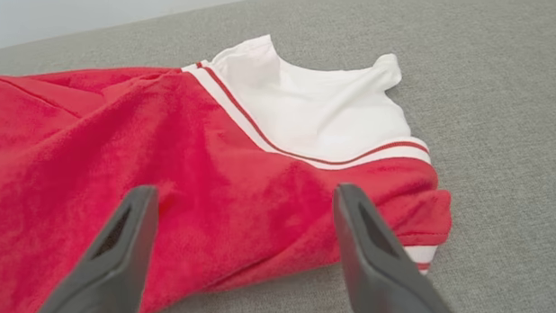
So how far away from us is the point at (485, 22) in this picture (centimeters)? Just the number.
34.7
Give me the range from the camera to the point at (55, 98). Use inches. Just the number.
9.2
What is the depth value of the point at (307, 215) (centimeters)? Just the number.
19.3
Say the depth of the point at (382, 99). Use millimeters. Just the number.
271
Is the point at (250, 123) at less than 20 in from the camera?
Yes.
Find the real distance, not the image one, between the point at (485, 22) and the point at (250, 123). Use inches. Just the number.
8.8
